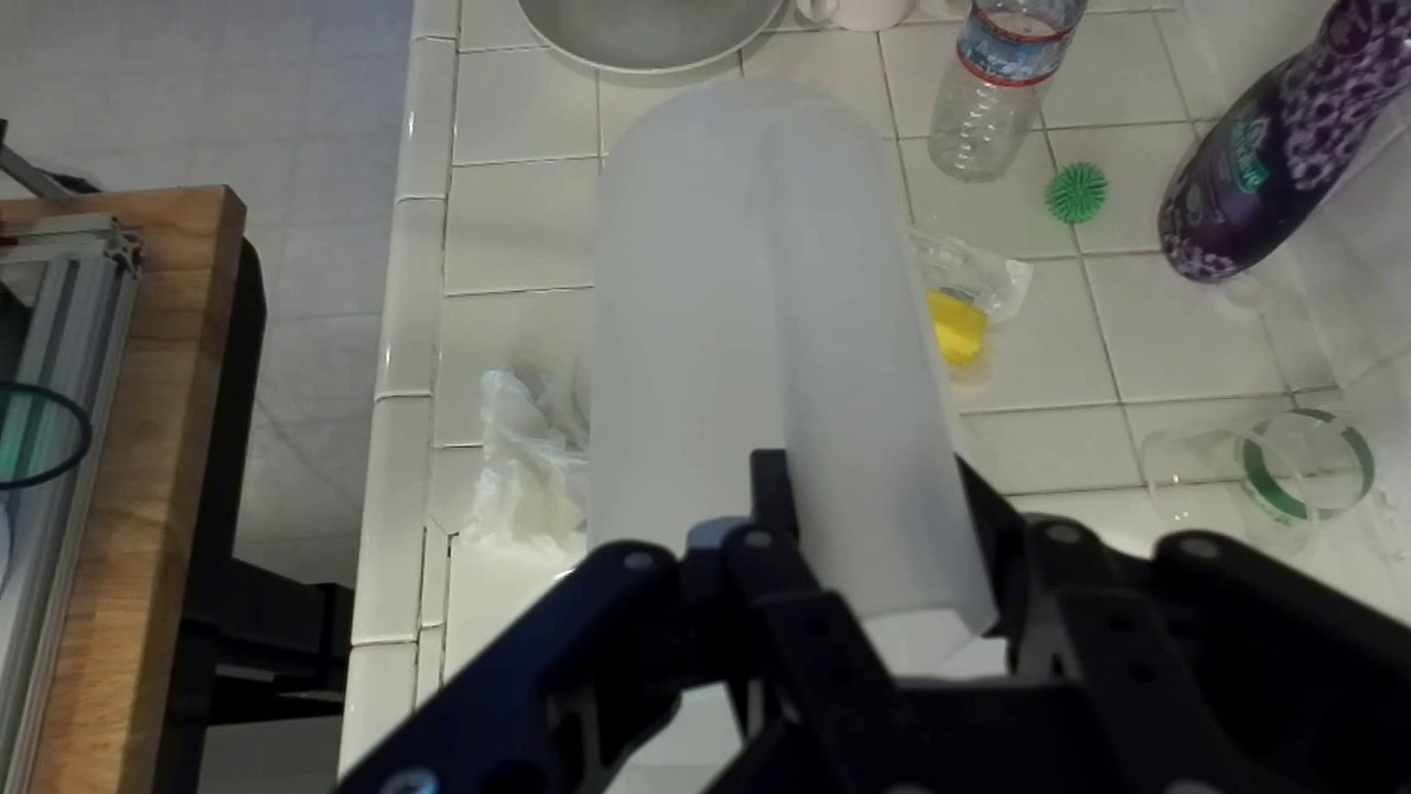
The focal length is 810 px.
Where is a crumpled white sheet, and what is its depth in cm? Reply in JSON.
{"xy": [524, 474], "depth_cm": 47.1}
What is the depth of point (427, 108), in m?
0.610
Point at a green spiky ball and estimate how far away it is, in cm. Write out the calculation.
Position in the image: (1075, 193)
Opposite edges: (1054, 174), (1099, 211)
Size in pixels = sqrt((1099 - 1054)**2 + (211 - 174)**2) = 58 px
True size ~ 4.0 cm
Distance = focal length * true size / size in pixels = 810 * 4.0 / 58 = 55.9 cm
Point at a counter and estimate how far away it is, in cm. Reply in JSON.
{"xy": [519, 221], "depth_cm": 57.0}
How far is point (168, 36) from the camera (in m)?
1.994
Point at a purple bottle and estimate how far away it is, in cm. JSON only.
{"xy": [1246, 175], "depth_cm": 46.9}
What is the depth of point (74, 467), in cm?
50.1
